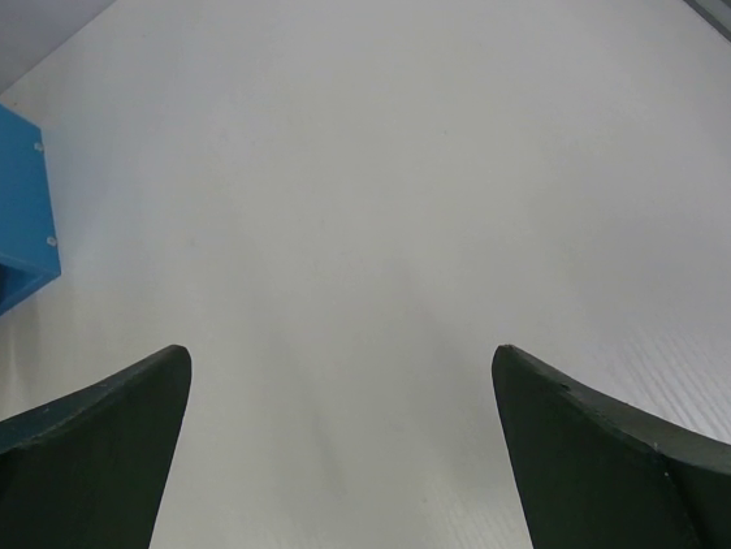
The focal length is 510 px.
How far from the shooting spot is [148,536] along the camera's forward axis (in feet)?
0.395

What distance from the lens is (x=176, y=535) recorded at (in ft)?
1.122

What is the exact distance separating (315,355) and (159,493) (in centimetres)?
22.1

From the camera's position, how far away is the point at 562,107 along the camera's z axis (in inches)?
13.26

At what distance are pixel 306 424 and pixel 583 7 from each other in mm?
340

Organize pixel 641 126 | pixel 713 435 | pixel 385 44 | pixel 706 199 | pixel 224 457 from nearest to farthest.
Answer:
pixel 713 435 < pixel 706 199 < pixel 641 126 < pixel 224 457 < pixel 385 44

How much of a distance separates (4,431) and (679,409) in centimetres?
28.8

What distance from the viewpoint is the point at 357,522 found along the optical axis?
302 millimetres

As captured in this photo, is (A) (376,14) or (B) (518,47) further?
(A) (376,14)

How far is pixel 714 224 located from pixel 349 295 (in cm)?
21.8

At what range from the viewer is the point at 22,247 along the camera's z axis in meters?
0.443

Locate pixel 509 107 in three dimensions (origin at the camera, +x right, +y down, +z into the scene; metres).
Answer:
(0.098, -0.114, 0.351)

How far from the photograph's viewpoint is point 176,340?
1.292ft

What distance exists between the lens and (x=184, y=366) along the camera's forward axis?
145 mm

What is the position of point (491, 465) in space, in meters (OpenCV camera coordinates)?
(0.070, 0.107, 0.285)

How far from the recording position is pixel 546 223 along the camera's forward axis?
1.038ft

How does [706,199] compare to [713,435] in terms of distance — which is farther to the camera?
[706,199]

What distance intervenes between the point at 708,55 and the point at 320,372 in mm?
310

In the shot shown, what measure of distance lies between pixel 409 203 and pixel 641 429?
28.3 centimetres

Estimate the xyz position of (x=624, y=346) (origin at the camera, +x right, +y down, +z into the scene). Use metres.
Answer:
(0.142, 0.040, 0.279)

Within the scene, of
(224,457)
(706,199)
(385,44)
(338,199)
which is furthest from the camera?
(385,44)

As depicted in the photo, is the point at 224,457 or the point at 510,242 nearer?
the point at 510,242

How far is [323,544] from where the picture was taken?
30.4 cm
